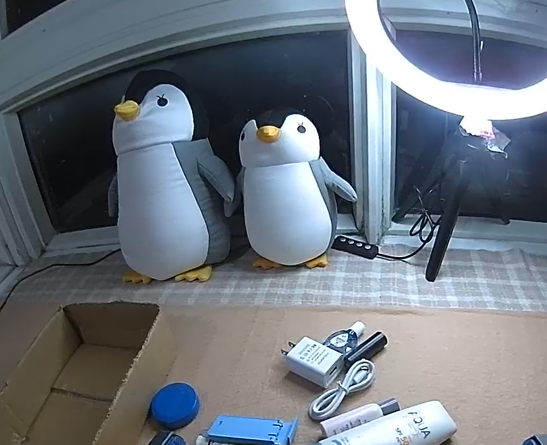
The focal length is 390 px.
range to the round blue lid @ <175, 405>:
343 mm
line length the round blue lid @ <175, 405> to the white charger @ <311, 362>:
142 mm
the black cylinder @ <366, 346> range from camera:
370 mm
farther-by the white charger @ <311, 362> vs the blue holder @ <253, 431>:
50 mm
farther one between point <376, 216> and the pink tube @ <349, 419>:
point <376, 216>
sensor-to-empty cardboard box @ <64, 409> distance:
368 mm
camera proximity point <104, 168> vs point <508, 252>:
point <508, 252>
